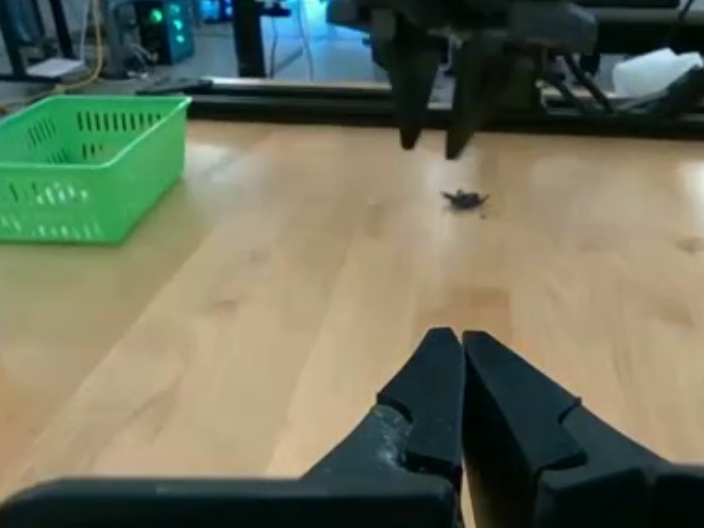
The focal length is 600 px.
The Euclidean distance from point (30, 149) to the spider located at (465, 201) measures 313 millimeters.
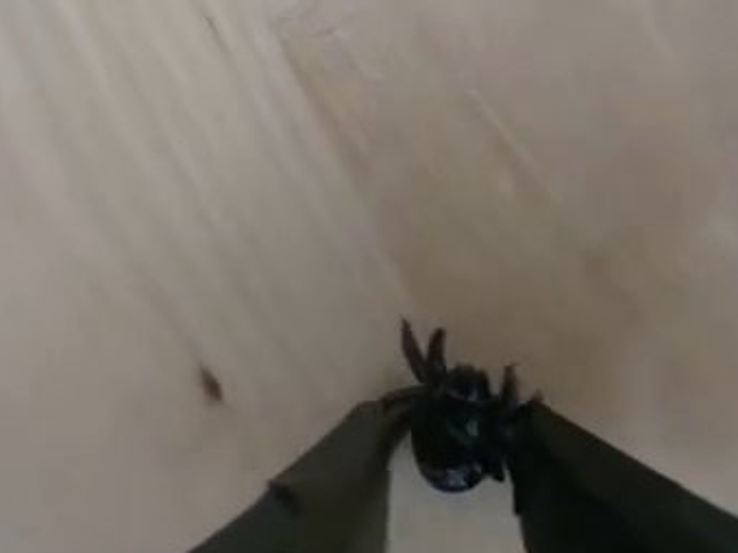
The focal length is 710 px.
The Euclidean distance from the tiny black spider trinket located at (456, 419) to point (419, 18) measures 53 millimeters.
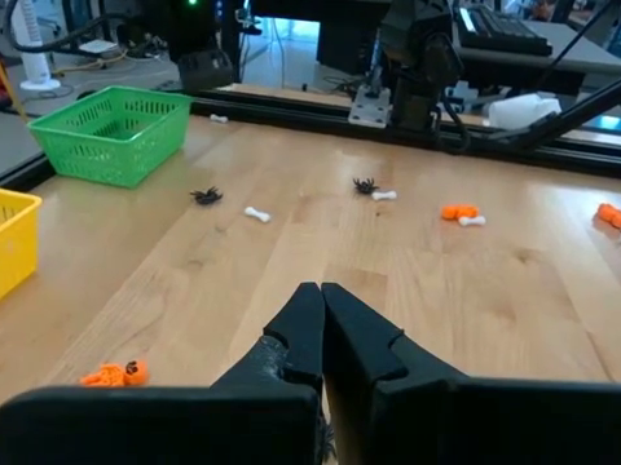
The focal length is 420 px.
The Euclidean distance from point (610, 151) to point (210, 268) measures 527 millimeters.
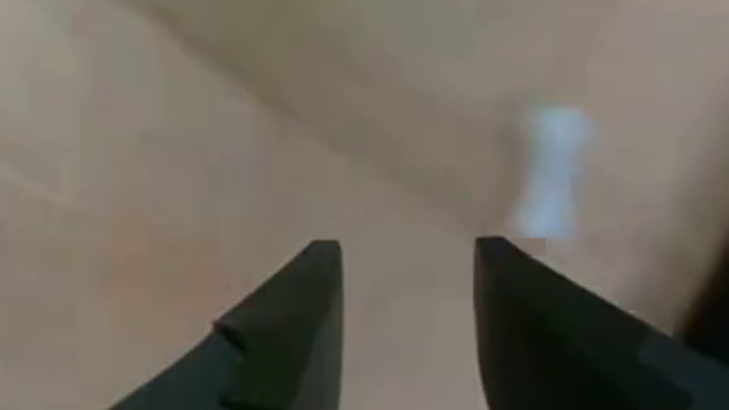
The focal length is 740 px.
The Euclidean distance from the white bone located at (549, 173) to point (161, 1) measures 78 millimeters.
